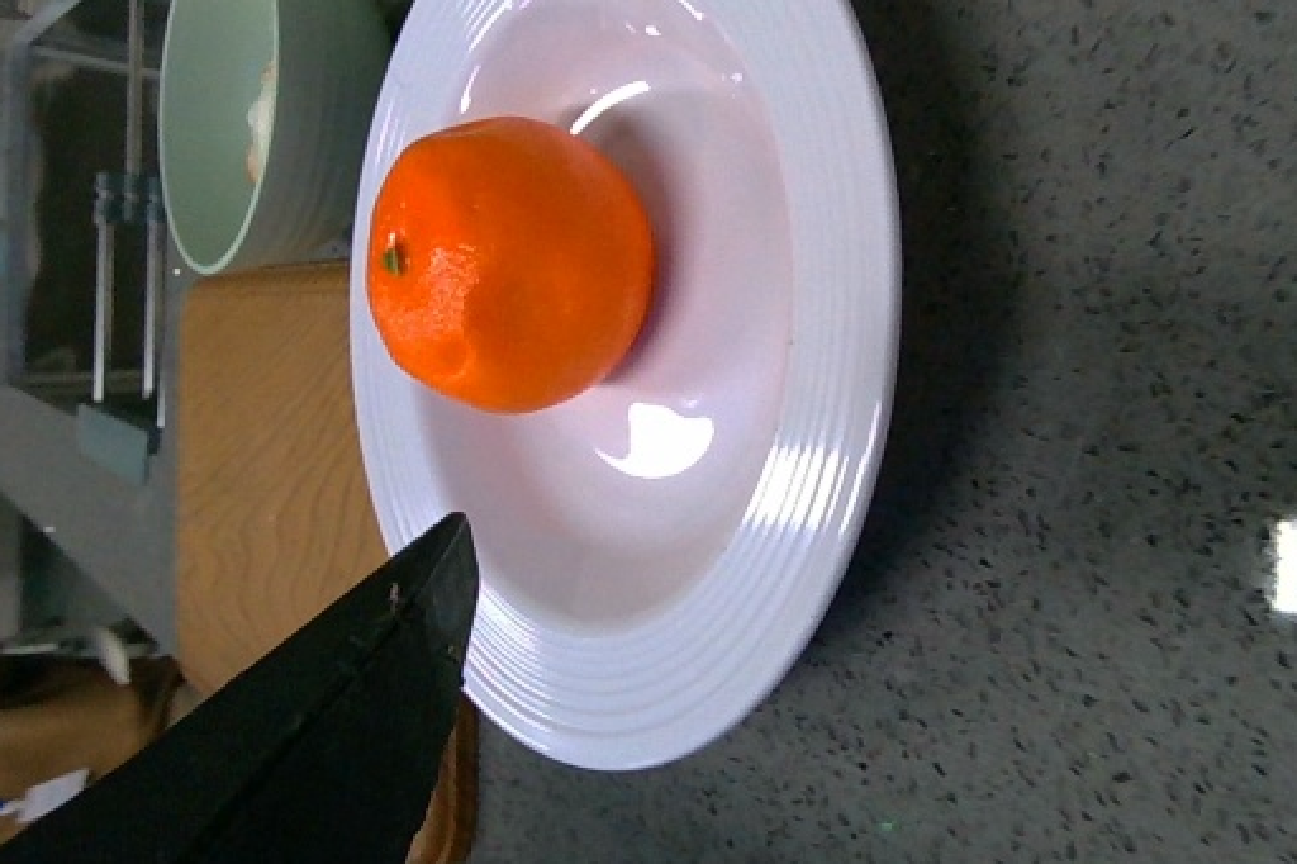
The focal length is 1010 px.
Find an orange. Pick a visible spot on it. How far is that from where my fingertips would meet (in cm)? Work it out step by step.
Where the fingertips would meet: at (865, 543), depth ≈ 10.0 cm
Orange: at (512, 259), depth ≈ 22.8 cm
Ahead = object depth - fingertip depth = 22.8 - 10.0 = 12.8 cm
Right of the fingertips ≈ -7.0 cm
Down from the fingertips ≈ -3.5 cm
Total distance = √(ahead² + right² + down²) = √(12.8² + (-7.0)² + (-3.5)²) = 15.0 cm
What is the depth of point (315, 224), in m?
0.35
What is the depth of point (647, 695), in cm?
21.6
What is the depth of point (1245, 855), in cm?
16.2
